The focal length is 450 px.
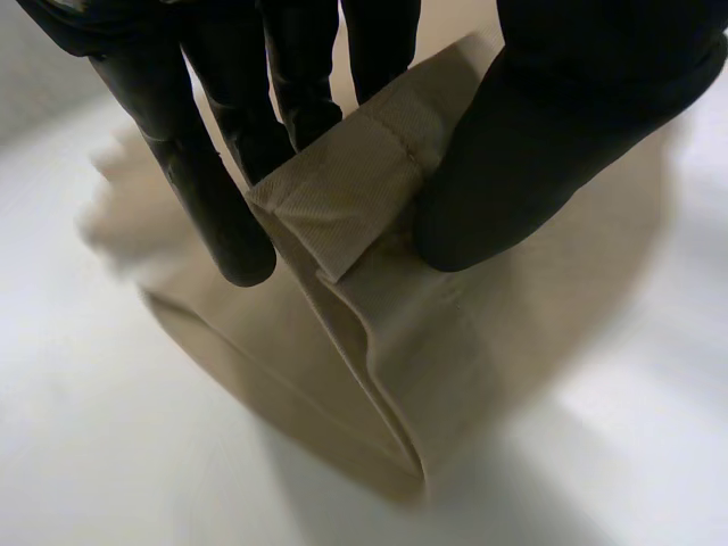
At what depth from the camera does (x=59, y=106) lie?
0.65 meters

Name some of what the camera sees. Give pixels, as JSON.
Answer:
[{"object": "leg hem", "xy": [340, 192]}]

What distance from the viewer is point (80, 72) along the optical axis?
640mm

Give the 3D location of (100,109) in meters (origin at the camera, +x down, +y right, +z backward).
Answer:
(-0.232, -0.366, -0.613)

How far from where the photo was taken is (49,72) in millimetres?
622

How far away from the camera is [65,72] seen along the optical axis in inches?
24.82

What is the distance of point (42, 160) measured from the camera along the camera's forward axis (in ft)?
1.78

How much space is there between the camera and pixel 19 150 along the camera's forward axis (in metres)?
0.58

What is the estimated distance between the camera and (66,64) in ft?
2.06

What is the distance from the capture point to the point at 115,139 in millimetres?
526
